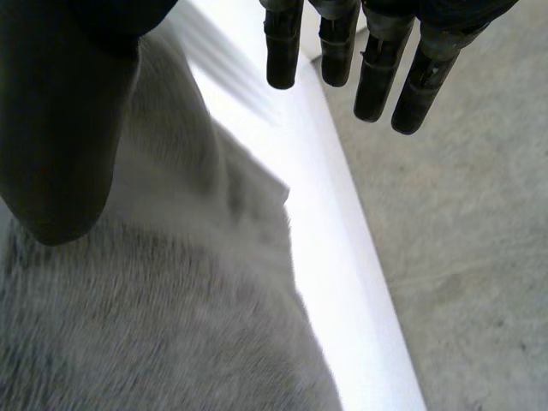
Give me the range from the camera to pixel <532, 322>. Tell me briefly. It's roughly 52.3 cm from the lens.
What is the direct line distance between the concrete floor seen at <462, 215> and pixel <523, 100>? Tell me briefly. Close to 21.8 cm.
Say the depth of the concrete floor seen at <462, 215>. Tell me briefly. That's 58.9 cm.
Please compute the straight-line distance between pixel <421, 153> and pixel <546, 157>. Tell me briefly. Somewhere around 18.9 cm.
